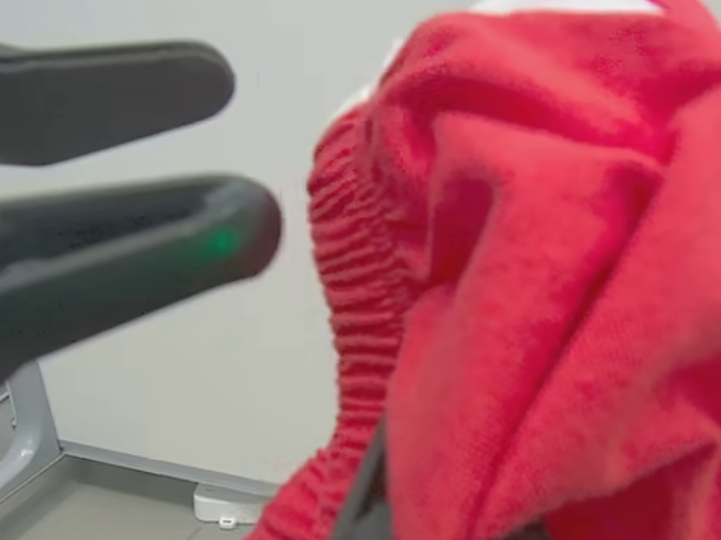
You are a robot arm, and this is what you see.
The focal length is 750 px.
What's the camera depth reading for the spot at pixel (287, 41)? 654 millimetres
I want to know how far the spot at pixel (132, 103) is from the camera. 98 millimetres
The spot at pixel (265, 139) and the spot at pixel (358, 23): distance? 134 millimetres
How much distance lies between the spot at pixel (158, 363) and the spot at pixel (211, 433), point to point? 97 millimetres
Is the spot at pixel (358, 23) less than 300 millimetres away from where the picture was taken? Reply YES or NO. NO
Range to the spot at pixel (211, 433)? 845 millimetres
